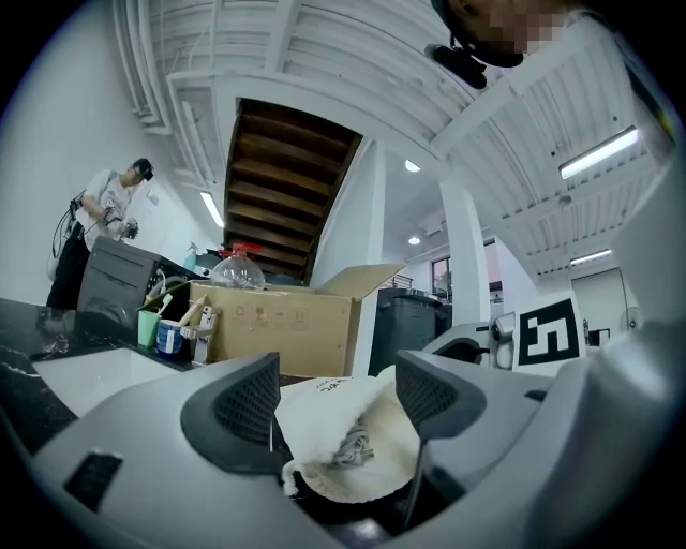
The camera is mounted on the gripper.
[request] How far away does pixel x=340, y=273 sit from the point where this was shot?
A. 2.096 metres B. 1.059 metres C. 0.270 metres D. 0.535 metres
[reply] B. 1.059 metres
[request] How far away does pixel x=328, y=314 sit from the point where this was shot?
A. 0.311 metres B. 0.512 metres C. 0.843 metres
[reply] B. 0.512 metres
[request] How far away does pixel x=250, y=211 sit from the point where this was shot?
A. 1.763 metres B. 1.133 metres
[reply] A. 1.763 metres
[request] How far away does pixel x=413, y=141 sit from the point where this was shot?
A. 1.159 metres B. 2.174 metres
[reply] A. 1.159 metres
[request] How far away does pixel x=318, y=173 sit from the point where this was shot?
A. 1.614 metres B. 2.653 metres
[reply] A. 1.614 metres
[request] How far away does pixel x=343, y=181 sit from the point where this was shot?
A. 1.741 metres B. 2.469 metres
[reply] A. 1.741 metres
